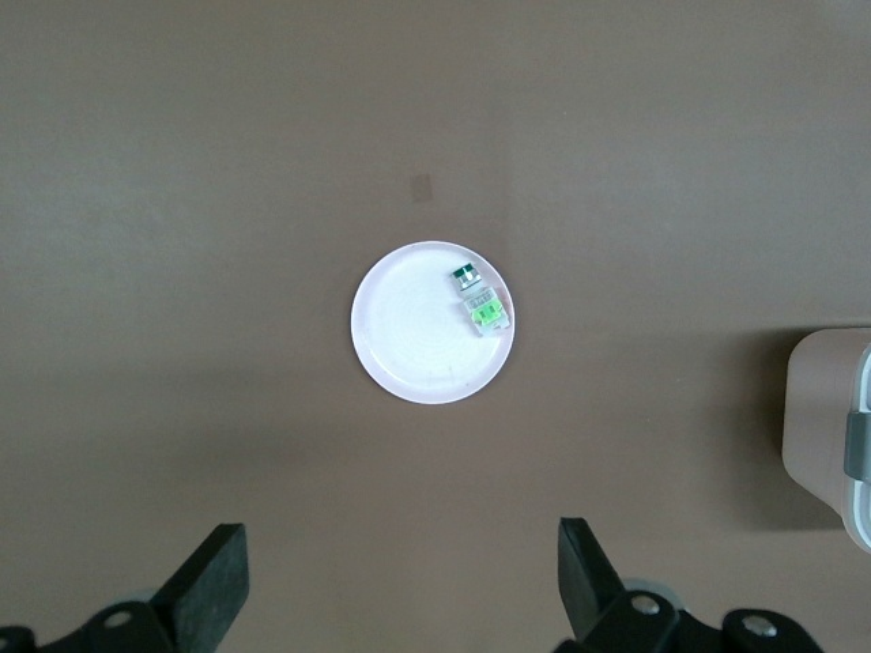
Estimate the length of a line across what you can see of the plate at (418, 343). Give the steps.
True size: about 18.6 cm
Edges: (433, 241), (433, 403)
Size in pixels = 403 - 241 = 162 px
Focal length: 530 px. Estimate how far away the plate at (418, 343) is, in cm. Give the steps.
Depth = focal length * true size / size in pixels = 530 * 18.6 / 162 = 60.9 cm
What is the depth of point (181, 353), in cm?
60.4
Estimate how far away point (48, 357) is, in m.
0.599
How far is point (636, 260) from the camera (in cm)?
61.3
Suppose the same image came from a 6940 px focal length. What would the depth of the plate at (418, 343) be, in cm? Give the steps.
Depth = focal length * true size / size in pixels = 6940 * 18.6 / 162 = 796.8 cm
